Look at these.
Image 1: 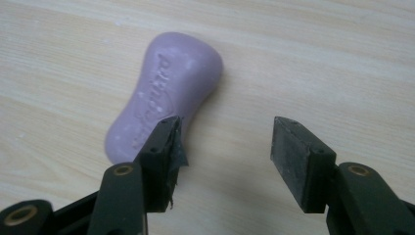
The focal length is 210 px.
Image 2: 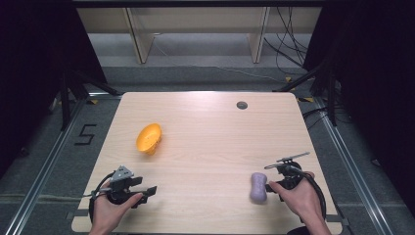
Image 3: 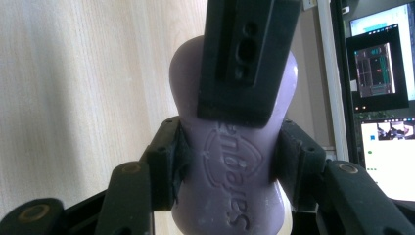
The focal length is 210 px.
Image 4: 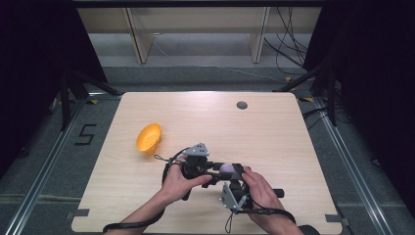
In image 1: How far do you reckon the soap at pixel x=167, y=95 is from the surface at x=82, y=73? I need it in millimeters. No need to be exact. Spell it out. ninety-three millimetres
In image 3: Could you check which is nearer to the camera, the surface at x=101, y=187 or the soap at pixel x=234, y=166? the soap at pixel x=234, y=166
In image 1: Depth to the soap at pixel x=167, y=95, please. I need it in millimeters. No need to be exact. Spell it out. one hundred twenty-one millimetres
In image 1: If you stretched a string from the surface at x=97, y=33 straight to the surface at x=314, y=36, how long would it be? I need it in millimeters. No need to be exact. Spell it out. one hundred sixty-three millimetres
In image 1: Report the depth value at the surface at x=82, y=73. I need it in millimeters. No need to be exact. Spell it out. one hundred sixty-nine millimetres
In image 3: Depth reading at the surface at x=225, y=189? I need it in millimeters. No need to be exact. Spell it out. seventy-five millimetres
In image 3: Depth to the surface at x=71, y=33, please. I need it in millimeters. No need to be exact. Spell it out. one hundred forty-six millimetres
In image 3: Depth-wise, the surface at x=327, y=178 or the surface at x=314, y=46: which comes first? the surface at x=327, y=178
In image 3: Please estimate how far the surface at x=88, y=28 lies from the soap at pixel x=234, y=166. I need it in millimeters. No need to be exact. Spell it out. one hundred fifty-two millimetres
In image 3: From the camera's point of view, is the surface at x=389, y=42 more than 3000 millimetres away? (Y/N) N
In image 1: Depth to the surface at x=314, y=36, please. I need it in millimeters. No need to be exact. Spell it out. one hundred forty-one millimetres
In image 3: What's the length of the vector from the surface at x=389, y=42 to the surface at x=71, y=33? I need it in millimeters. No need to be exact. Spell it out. one thousand eight hundred two millimetres
